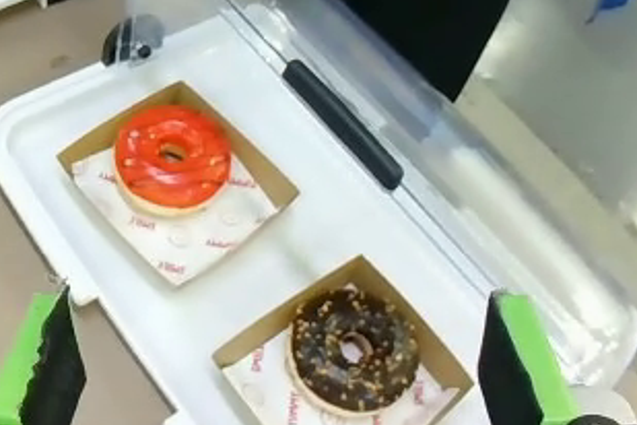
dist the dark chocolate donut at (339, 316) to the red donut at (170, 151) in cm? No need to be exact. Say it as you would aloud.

Eighteen centimetres.

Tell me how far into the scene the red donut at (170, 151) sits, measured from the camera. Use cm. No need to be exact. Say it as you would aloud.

Fifty-eight centimetres.

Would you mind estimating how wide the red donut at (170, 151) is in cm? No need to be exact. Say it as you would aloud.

Nine centimetres.

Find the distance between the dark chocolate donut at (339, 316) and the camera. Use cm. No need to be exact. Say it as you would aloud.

Fifty-one centimetres.

